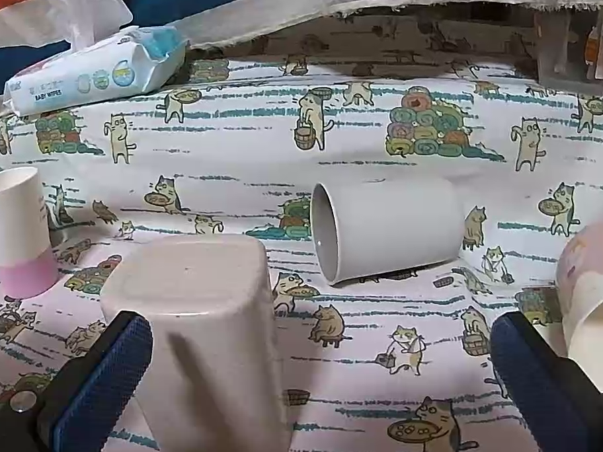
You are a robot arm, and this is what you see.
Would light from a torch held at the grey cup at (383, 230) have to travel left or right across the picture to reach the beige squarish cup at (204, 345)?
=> left
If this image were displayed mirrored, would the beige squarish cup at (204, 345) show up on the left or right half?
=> right
